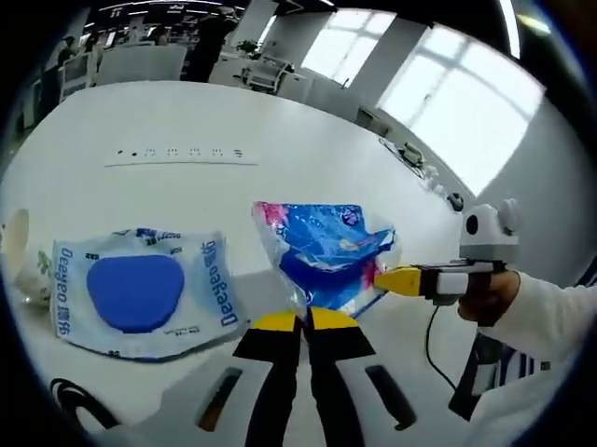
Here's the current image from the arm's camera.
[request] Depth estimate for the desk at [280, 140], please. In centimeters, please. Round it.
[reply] About 45 centimeters
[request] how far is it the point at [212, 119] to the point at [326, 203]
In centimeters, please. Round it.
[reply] About 33 centimeters
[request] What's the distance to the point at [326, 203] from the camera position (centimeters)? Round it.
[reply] About 35 centimeters
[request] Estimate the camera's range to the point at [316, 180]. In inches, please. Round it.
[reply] About 16 inches
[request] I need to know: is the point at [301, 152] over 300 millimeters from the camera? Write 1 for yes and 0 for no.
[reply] 1
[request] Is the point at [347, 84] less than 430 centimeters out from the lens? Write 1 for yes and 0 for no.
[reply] 1
